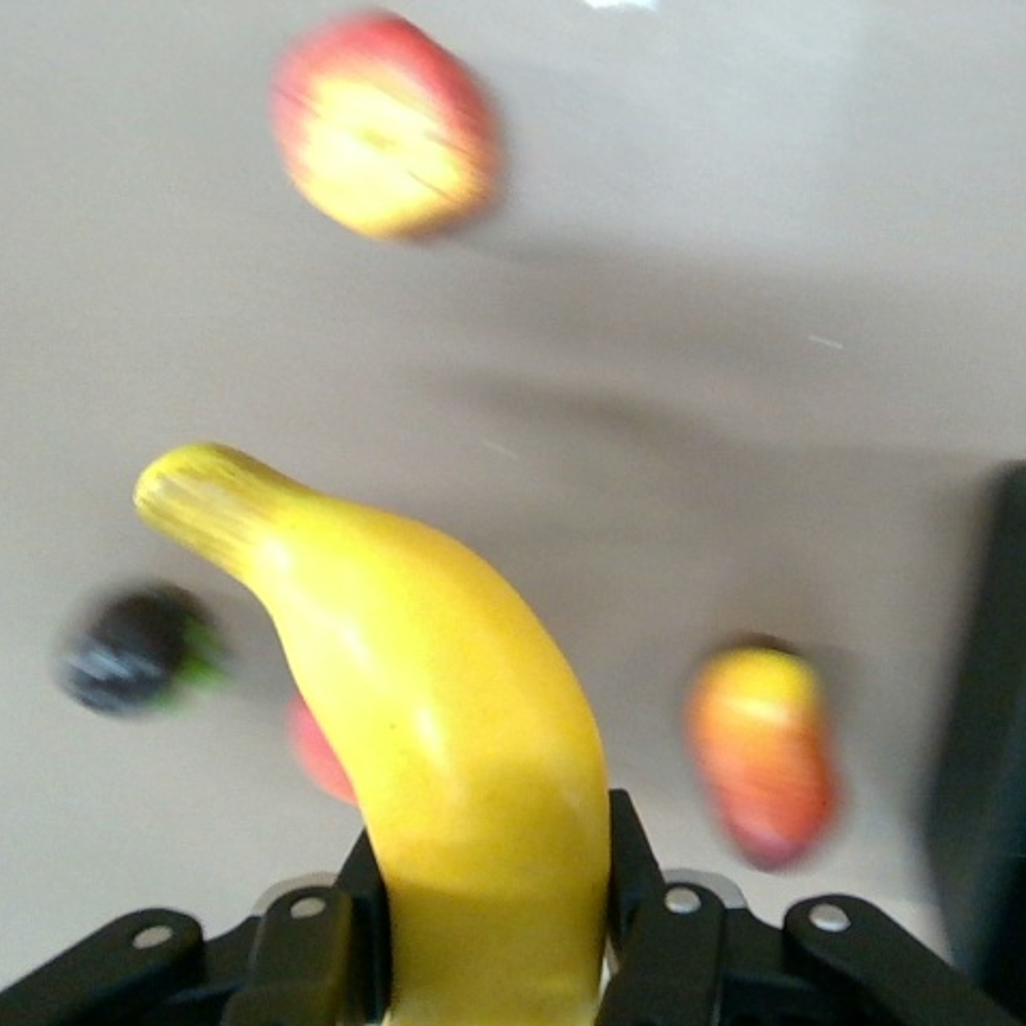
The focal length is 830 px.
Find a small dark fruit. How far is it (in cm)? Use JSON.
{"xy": [137, 650], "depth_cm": 39.1}
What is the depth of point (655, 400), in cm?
35.1
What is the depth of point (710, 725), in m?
0.375
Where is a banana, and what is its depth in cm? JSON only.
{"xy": [439, 749], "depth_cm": 11.5}
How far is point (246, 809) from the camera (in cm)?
48.6
